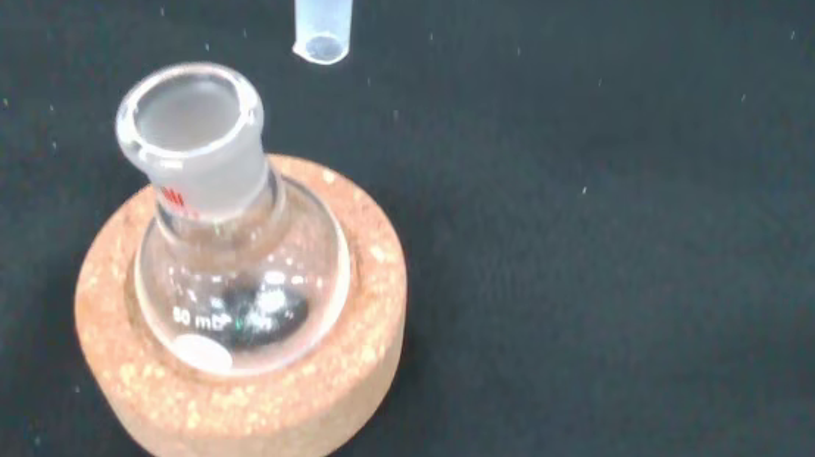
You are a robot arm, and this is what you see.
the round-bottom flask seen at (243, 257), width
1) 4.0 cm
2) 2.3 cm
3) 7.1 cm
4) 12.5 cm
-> 1) 4.0 cm
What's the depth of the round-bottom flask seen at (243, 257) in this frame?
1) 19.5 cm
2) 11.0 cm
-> 1) 19.5 cm
